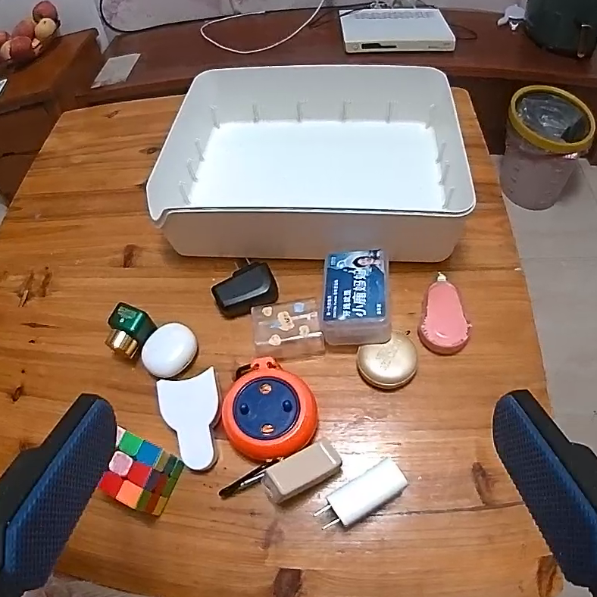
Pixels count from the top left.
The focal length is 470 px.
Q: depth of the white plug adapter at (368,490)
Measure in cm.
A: 29.8 centimetres
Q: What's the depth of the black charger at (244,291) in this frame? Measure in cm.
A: 42.9 centimetres
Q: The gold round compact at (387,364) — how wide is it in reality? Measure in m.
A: 0.052 metres
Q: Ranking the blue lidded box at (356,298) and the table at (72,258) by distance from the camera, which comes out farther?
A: the table
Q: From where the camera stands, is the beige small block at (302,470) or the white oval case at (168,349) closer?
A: the beige small block
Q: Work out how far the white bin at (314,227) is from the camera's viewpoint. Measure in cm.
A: 41.7 centimetres
